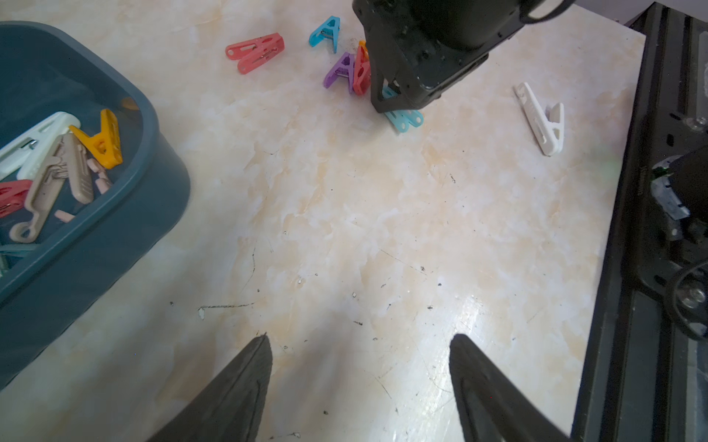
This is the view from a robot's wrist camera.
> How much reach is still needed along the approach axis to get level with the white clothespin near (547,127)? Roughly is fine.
18 centimeters
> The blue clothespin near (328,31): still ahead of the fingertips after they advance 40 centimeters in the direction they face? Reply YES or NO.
NO
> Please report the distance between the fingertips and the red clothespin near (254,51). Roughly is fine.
27 centimeters
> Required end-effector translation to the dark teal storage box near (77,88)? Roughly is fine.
left 22 centimeters; up 8 centimeters; forward 15 centimeters
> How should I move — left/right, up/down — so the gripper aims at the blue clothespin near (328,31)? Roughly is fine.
left 3 centimeters; up 13 centimeters
